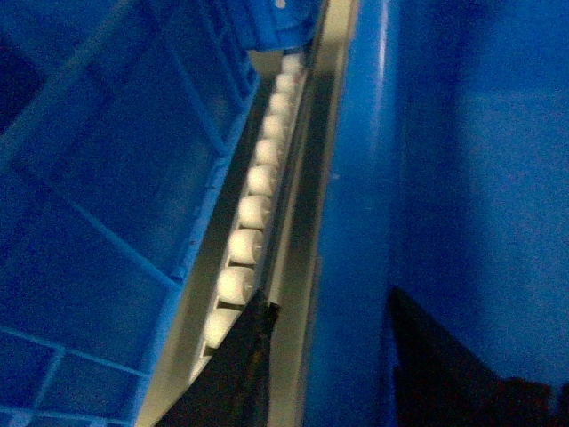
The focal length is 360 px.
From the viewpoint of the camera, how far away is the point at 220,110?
1.140 feet

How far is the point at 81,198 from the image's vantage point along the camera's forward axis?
18.2 centimetres

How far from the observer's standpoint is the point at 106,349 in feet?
0.725

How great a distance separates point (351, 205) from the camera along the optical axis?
0.293 feet

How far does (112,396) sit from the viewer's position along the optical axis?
0.235 meters

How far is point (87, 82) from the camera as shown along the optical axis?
0.181 metres

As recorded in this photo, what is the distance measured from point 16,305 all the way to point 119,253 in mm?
67

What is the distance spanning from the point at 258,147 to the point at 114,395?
243 mm

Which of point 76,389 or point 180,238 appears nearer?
point 76,389

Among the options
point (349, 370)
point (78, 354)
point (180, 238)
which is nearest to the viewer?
point (349, 370)

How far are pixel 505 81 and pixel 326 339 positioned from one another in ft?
0.905

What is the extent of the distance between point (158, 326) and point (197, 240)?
79mm

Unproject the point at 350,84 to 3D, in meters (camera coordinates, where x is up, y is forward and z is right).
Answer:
(0.041, 0.108, 0.018)

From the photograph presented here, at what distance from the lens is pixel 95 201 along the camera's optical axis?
0.193m

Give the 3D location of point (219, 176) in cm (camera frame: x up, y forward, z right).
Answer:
(4.4, 35.1, -7.1)

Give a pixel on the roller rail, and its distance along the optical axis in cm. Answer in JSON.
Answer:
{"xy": [254, 214], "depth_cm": 31.5}

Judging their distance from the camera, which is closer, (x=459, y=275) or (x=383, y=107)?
(x=383, y=107)

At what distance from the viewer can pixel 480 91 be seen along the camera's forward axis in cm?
27.7
